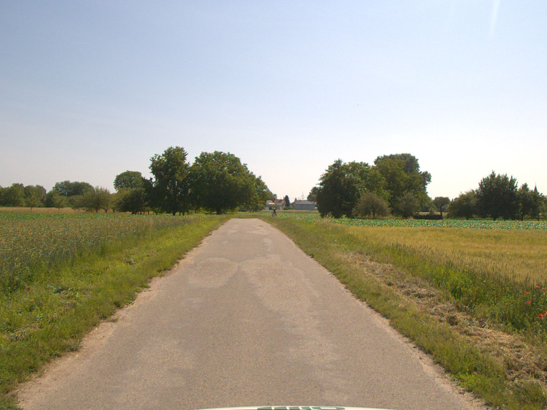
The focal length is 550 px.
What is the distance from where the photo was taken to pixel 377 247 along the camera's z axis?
52.1 feet

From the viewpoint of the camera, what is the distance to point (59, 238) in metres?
13.2

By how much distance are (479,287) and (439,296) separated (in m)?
0.69

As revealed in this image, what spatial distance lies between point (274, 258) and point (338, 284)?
4.92m

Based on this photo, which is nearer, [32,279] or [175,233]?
[32,279]

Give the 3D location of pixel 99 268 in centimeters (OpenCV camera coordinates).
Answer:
(-342, 119, 1087)

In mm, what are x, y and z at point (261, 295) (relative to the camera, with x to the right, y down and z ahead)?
(-191, 1401, 9023)

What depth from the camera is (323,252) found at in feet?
51.8

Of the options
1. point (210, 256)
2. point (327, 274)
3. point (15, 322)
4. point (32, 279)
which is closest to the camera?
point (15, 322)

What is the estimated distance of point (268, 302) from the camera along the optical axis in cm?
831

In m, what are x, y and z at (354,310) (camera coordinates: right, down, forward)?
(1.19, 1.46, 8.07)

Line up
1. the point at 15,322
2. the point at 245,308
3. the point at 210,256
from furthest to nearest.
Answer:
the point at 210,256
the point at 245,308
the point at 15,322

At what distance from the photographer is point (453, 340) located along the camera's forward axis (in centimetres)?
597

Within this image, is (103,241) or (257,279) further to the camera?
(103,241)

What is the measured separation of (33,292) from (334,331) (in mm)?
4477

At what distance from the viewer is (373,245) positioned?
54.3 feet

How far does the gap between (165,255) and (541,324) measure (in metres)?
9.84

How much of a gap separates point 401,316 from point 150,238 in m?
13.6

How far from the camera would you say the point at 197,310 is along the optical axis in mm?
7848

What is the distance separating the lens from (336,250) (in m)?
15.8

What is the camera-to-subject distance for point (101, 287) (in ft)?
28.9

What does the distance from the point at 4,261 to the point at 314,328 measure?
5.80 metres

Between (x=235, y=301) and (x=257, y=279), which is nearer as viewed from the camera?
(x=235, y=301)
